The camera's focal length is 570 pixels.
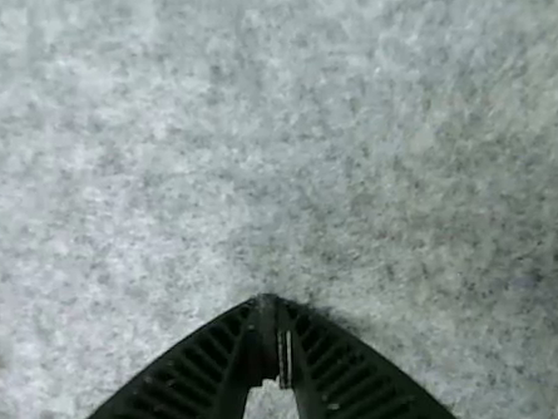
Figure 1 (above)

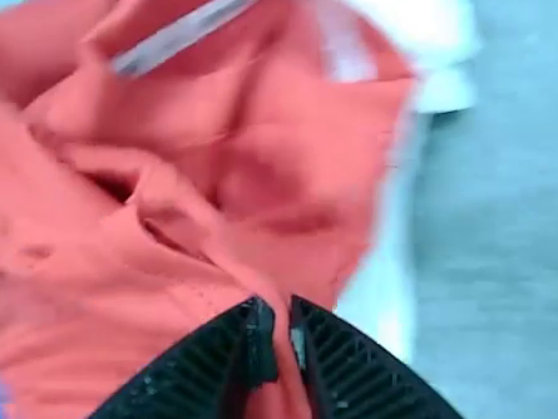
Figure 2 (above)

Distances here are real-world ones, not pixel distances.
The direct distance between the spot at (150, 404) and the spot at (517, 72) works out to 18 cm.
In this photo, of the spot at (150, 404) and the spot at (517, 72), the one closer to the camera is the spot at (150, 404).
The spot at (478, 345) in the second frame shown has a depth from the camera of 21 cm.
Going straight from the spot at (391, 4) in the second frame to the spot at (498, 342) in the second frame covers 13 cm.
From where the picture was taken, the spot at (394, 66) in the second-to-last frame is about 10 cm away.
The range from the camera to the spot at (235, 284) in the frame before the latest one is 11 cm.
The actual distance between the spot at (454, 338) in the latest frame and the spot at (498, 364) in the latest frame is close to 2 cm.
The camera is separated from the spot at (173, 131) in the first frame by 10 cm.
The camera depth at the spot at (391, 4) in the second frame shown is 21 cm.
